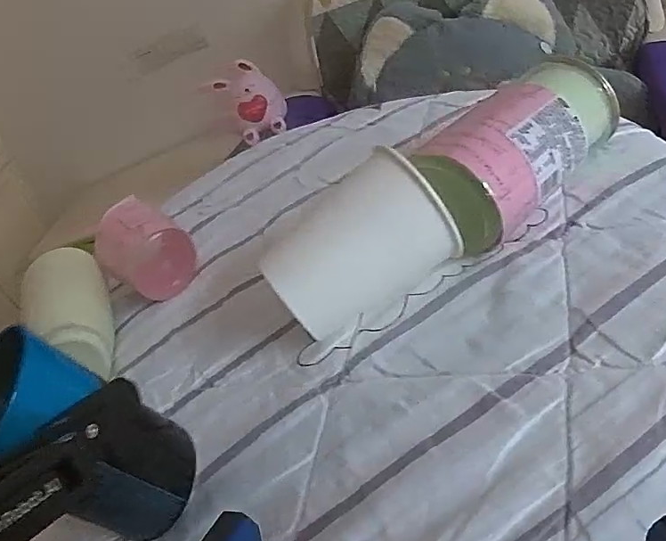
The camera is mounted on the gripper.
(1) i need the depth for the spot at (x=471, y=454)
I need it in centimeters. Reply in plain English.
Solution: The spot at (x=471, y=454) has a depth from the camera of 19.5 centimeters.
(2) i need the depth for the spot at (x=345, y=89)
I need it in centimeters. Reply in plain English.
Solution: The spot at (x=345, y=89) has a depth from the camera of 111.1 centimeters.
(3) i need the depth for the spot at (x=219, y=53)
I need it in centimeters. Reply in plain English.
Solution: The spot at (x=219, y=53) has a depth from the camera of 142.0 centimeters.
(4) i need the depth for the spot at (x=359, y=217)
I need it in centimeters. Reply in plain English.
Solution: The spot at (x=359, y=217) has a depth from the camera of 26.1 centimeters.
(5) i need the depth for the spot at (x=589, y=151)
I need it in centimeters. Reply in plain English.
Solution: The spot at (x=589, y=151) has a depth from the camera of 30.6 centimeters.
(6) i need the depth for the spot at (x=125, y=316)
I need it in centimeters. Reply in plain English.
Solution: The spot at (x=125, y=316) has a depth from the camera of 40.6 centimeters.
